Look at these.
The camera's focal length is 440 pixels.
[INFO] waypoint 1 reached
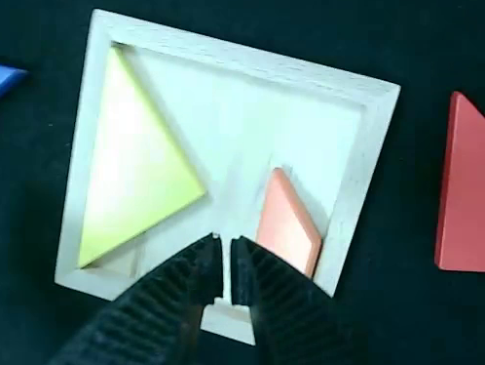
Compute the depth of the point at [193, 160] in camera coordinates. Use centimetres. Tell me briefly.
18.6 centimeters or so.
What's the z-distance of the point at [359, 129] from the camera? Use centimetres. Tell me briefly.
Maybe 17.1 centimeters.
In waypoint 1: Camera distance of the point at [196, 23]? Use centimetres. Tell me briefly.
About 17.5 centimeters.
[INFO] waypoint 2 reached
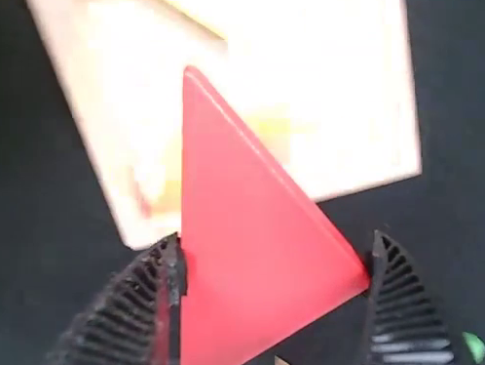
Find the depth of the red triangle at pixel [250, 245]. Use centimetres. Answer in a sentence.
The depth is 12.5 centimeters.
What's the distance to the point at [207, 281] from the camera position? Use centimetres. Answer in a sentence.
It's roughly 13.1 centimeters from the lens.
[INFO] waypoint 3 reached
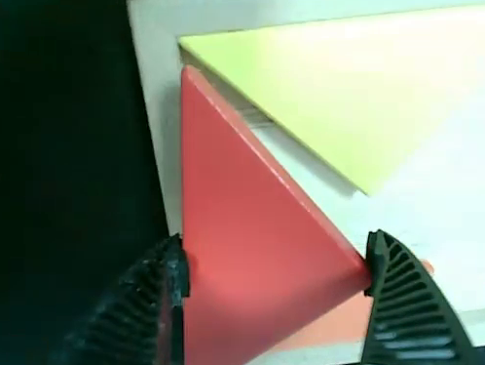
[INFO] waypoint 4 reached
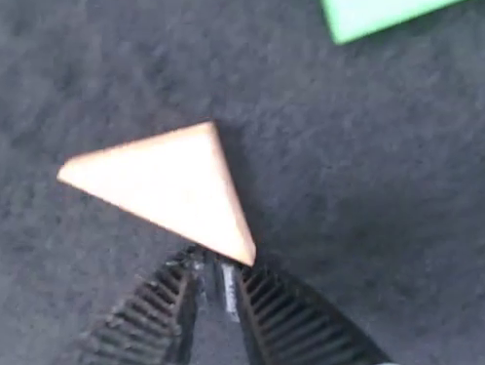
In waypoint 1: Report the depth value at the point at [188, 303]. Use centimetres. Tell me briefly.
Somewhere near 10.2 centimeters.
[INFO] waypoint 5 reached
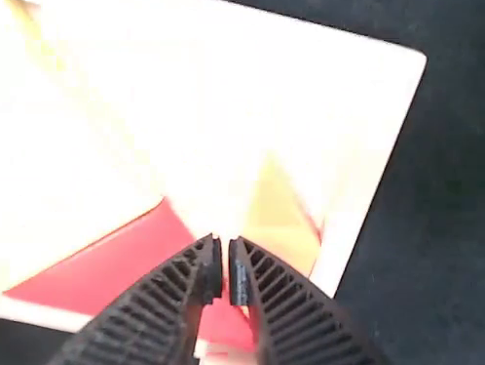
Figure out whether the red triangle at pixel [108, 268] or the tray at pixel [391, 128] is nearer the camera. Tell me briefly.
Closer: the tray
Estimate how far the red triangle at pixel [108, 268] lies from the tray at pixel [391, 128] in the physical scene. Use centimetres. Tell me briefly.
~10.5 centimeters
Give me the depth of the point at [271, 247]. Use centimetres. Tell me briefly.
Around 14.7 centimeters.
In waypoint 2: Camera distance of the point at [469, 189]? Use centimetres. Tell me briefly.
19.0 centimeters or so.
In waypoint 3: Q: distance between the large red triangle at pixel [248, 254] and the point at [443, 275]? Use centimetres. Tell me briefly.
7.3 centimeters
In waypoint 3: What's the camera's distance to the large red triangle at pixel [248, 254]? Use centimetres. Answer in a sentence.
I'd say 12.3 centimeters.
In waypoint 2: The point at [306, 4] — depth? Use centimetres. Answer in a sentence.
That's 16.0 centimeters.
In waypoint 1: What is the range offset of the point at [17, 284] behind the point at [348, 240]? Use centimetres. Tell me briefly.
About 3.5 centimeters.
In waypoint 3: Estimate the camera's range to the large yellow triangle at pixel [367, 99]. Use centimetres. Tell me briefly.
Close to 12.3 centimeters.
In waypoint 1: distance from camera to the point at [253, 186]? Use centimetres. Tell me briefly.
Looks like 18.5 centimeters.
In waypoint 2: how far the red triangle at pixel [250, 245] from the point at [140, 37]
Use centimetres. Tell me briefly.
About 8.4 centimeters, straight-line.
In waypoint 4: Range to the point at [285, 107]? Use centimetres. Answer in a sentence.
Its depth is about 9.1 centimeters.
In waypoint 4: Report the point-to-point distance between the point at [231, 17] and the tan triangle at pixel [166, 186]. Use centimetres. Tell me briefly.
About 3.6 centimeters.
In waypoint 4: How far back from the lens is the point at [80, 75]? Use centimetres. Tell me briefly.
Roughly 9.2 centimeters.
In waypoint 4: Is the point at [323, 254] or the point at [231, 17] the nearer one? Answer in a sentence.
The point at [231, 17] is closest.
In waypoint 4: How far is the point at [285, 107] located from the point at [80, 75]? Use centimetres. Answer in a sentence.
They're about 4.2 centimeters apart.
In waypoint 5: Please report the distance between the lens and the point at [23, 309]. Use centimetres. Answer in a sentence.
It's 16.9 centimeters away.
